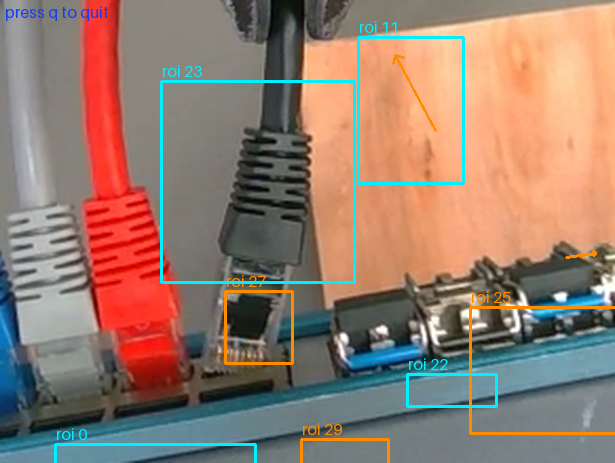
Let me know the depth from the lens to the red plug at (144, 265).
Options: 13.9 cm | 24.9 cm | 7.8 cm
13.9 cm

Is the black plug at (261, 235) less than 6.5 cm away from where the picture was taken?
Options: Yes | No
No

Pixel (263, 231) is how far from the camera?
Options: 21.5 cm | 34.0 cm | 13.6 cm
13.6 cm

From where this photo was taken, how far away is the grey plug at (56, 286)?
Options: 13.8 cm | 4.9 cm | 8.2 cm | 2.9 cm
13.8 cm

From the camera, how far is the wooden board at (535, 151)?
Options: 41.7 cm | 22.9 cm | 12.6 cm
41.7 cm

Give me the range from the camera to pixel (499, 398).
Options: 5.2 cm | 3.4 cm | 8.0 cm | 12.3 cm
12.3 cm

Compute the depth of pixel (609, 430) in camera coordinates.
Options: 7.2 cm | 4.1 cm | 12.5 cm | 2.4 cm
12.5 cm

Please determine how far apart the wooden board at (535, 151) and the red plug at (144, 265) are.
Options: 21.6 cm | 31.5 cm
31.5 cm

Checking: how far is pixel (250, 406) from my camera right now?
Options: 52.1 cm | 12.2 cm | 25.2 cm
12.2 cm

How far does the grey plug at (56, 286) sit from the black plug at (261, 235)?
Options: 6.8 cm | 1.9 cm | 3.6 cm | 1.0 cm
3.6 cm

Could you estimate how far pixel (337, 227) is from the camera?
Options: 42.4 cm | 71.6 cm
42.4 cm

